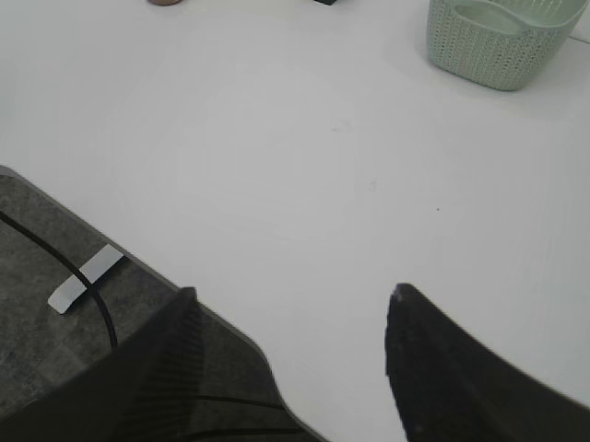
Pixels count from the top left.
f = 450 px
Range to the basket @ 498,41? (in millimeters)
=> Estimated at 478 mm.
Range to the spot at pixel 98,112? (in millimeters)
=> Estimated at 503 mm.
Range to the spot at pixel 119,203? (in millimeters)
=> Estimated at 423 mm.
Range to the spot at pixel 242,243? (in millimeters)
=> Estimated at 397 mm.
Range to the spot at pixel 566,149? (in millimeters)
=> Estimated at 470 mm.
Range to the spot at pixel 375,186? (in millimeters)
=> Estimated at 439 mm.
